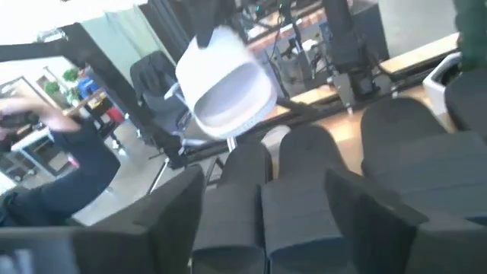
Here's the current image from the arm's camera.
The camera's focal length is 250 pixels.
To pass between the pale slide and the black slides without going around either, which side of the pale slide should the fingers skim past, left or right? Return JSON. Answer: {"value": "right"}
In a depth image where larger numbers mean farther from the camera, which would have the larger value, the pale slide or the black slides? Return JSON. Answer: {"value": "the pale slide"}
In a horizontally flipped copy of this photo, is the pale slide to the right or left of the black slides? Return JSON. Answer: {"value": "right"}
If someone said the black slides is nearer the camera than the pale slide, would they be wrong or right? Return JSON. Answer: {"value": "right"}
